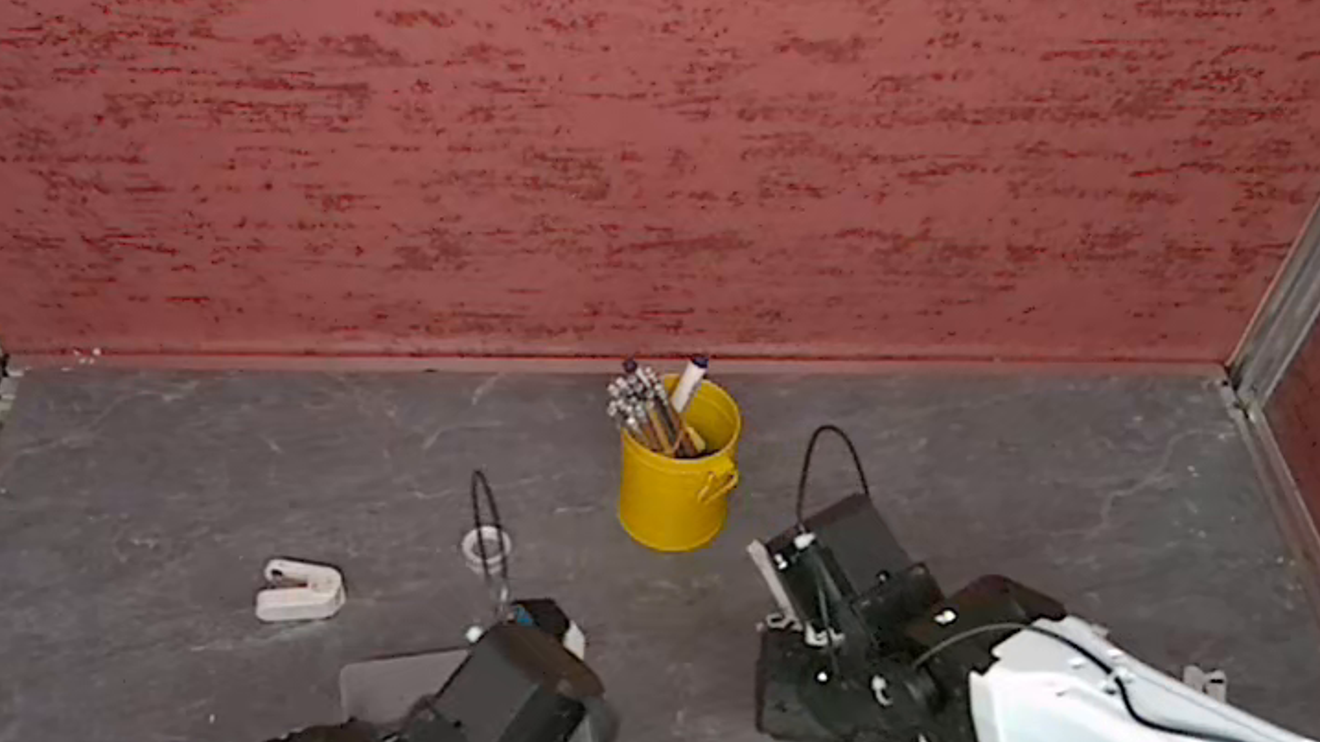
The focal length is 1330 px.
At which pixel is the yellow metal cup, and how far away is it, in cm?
(671, 499), 105.3 cm
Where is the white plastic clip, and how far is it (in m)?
(293, 588), 1.057 m
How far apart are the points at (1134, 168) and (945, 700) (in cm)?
66.1
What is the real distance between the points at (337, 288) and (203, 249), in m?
0.121
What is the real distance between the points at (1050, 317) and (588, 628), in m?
0.542
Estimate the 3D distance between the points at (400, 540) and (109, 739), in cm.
27.5
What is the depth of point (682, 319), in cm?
123.5
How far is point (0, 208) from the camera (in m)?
1.137
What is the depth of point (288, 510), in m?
1.130
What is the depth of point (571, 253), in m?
1.174
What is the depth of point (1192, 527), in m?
1.126
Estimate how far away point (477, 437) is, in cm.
118.6
